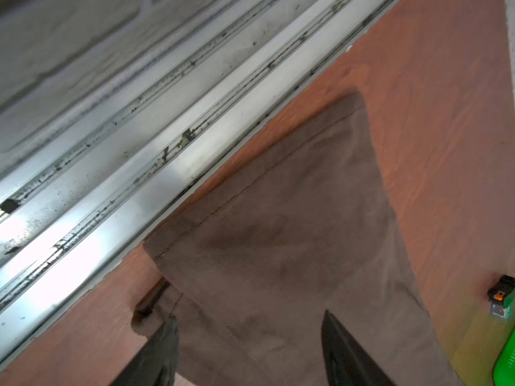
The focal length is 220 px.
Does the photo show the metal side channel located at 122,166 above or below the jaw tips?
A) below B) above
B
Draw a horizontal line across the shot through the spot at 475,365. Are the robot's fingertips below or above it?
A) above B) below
A
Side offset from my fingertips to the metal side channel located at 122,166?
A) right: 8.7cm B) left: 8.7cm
B
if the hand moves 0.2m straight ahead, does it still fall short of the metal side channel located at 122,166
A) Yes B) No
B
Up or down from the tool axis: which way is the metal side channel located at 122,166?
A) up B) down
A
